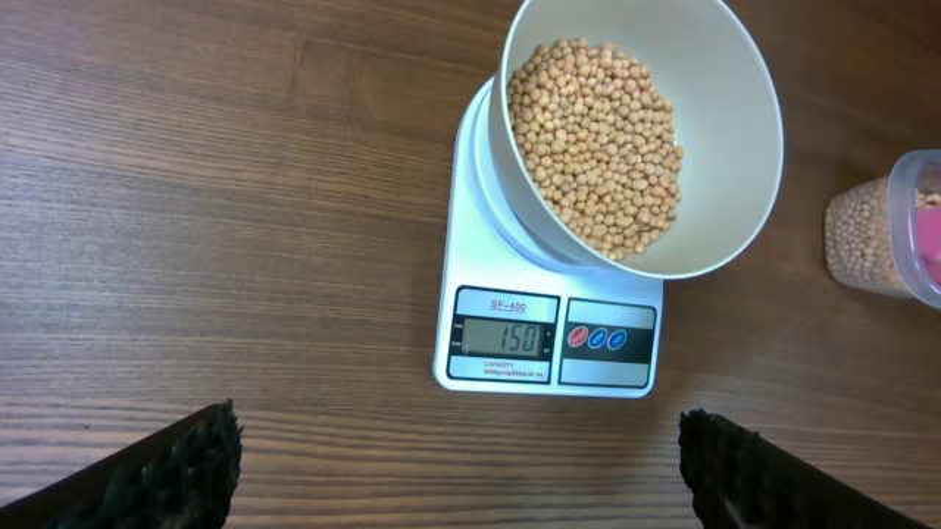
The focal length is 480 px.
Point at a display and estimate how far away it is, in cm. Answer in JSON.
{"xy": [491, 337], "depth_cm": 28.5}
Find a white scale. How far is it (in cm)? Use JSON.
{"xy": [547, 321], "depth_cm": 29.6}
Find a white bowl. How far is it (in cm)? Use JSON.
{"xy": [684, 36], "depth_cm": 27.7}
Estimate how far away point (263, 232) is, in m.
0.270
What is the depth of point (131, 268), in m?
0.248
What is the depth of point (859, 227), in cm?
36.8
